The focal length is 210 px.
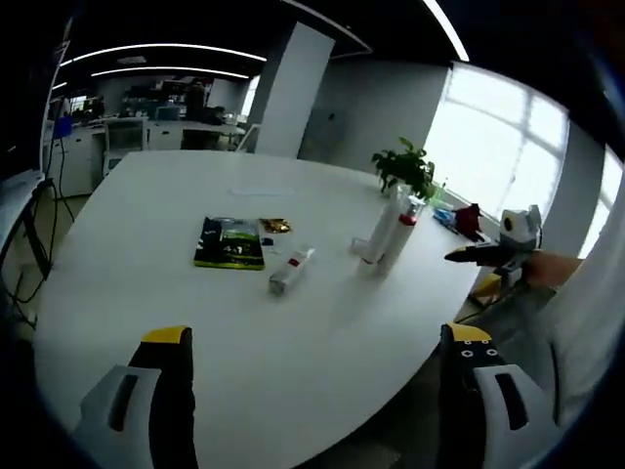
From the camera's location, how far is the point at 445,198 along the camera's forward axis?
2085 millimetres

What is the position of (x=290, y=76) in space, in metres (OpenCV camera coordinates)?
(-0.370, -2.179, 2.241)

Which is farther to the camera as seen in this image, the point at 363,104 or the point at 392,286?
the point at 363,104

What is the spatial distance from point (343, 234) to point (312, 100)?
2949mm

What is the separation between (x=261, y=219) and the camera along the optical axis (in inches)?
18.14

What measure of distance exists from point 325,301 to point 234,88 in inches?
256.93

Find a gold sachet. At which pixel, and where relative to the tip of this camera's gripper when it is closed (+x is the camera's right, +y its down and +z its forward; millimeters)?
(274, 226), offset (-91, -68, 327)

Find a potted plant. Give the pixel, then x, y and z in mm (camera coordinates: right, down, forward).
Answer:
(406, 167), at (469, -349, 974)

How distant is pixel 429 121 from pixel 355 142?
3.969 ft

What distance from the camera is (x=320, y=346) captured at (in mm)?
232

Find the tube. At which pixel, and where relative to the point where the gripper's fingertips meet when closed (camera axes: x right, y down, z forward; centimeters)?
(375,237), offset (10.5, -4.4, 23.1)

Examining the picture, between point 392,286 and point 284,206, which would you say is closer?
point 392,286

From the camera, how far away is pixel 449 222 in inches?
39.54

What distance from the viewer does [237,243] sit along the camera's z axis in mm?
353

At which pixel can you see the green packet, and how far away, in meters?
(230, 242), 0.349 meters

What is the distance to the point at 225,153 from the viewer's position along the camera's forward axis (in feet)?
3.043

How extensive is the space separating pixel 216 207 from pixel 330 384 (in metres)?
0.431

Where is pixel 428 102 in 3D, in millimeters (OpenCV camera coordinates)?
(1448, -1722, 2004)

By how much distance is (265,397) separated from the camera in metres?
0.155

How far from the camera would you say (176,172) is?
56.0 cm

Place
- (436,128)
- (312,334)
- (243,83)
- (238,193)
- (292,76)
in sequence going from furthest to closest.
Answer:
1. (243,83)
2. (292,76)
3. (436,128)
4. (238,193)
5. (312,334)
